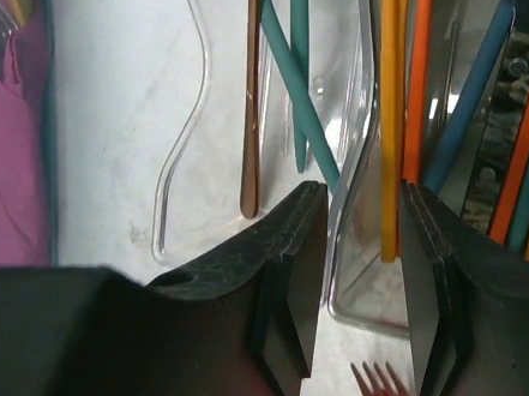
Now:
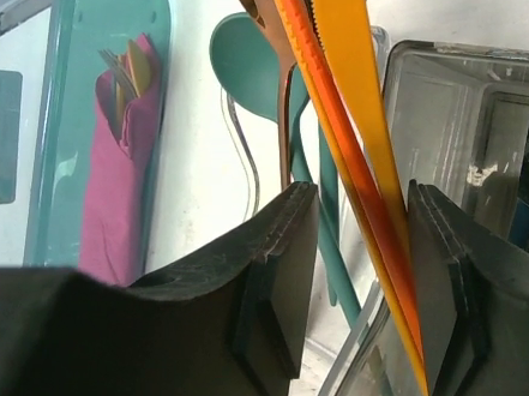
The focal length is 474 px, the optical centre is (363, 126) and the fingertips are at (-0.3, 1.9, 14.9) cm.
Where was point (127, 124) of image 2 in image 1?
[14, 57]
